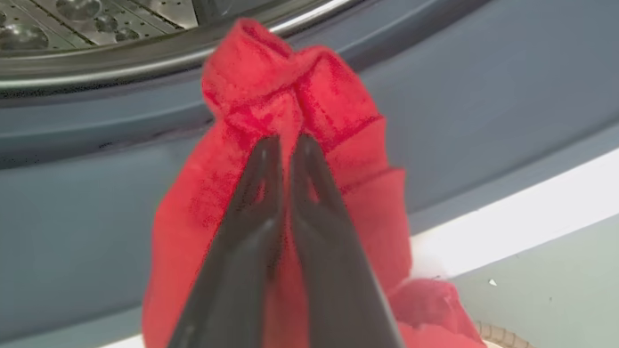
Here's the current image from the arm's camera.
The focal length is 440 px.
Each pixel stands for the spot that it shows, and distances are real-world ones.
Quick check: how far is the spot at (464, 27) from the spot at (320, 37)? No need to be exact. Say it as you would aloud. fifty-nine millimetres
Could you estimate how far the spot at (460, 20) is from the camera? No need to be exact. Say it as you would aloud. one hundred sixty-five millimetres
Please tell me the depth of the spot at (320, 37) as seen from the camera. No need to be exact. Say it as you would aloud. one hundred eighty-five millimetres
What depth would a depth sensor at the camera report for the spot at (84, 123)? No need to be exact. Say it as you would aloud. one hundred fifty-five millimetres
